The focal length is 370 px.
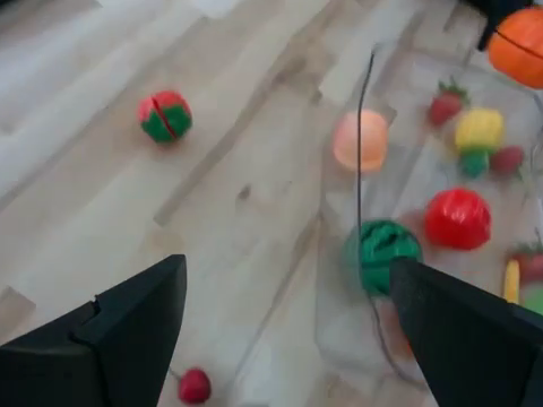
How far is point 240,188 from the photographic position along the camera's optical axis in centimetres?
32.4

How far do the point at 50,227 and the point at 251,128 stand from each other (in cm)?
19.3

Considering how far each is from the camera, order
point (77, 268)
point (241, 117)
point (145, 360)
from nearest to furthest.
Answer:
point (145, 360), point (77, 268), point (241, 117)

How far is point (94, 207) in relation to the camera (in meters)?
0.280

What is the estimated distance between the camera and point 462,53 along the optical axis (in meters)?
0.502

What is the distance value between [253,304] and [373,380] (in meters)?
0.113

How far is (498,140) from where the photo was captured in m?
0.392

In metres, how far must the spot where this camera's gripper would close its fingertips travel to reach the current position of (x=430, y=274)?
0.038

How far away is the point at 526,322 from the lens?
0.068 metres

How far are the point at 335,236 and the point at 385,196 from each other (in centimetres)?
7.5

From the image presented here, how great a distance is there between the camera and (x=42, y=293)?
0.809ft

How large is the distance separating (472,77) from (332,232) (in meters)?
0.322

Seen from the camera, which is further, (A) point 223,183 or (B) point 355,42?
(B) point 355,42

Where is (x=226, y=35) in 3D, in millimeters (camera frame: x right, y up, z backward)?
(-48, 180, -392)

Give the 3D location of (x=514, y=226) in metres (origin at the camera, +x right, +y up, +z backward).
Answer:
(0.261, -0.025, -0.402)

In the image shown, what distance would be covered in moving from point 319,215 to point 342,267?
51 mm

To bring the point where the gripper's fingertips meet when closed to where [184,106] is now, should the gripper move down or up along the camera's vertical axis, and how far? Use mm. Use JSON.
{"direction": "up", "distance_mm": 100}

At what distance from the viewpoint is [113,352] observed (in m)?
0.061

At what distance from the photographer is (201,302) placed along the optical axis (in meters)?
0.276

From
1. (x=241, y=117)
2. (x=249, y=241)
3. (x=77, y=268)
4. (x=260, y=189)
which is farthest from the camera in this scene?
(x=241, y=117)

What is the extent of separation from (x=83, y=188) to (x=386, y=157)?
29.1 centimetres

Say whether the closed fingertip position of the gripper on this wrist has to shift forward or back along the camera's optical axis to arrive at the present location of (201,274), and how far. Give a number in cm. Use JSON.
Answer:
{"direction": "forward", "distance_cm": 17.5}

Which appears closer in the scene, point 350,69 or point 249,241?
point 249,241

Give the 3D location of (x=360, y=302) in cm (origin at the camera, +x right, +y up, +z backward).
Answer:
(7.5, -8.4, -31.4)

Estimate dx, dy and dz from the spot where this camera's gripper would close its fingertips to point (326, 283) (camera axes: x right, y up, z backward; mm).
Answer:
(41, -48, -203)

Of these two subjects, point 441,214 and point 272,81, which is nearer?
point 441,214

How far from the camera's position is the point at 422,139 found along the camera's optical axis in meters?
0.415
